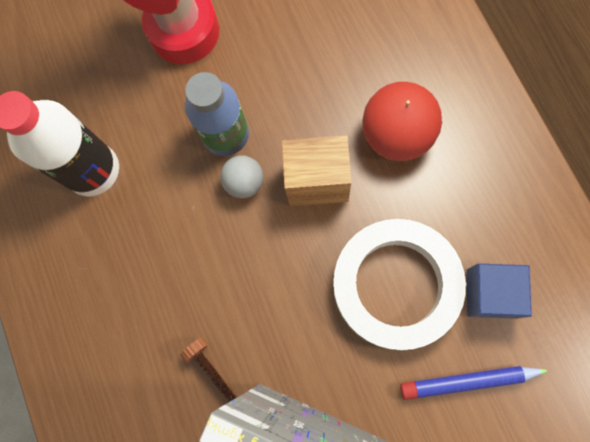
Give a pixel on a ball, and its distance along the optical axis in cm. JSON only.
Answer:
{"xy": [241, 176], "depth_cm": 50.7}

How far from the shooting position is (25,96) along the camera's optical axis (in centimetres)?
41.9

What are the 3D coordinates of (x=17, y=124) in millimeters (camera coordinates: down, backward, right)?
(-71, -415, -204)

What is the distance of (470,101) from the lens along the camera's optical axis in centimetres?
55.1

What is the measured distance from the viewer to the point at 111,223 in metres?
0.546

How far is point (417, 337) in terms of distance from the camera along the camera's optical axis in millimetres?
483

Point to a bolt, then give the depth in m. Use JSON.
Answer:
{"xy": [206, 367], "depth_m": 0.496}

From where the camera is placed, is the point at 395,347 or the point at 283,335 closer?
the point at 395,347

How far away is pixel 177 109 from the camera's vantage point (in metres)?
0.567

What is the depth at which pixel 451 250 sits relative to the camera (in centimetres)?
49.7

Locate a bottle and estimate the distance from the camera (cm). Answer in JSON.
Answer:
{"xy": [55, 143], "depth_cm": 44.7}

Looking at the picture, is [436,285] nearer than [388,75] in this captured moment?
Yes

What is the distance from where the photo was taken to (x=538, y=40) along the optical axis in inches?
28.85

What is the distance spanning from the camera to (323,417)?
0.466 meters

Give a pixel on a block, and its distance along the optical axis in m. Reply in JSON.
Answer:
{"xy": [317, 170], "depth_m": 0.479}

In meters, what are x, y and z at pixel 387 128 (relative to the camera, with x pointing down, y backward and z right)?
(-0.080, -0.487, 0.080)

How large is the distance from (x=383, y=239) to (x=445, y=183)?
3.49 inches

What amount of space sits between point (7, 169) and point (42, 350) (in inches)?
7.25

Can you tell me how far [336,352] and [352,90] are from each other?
254mm
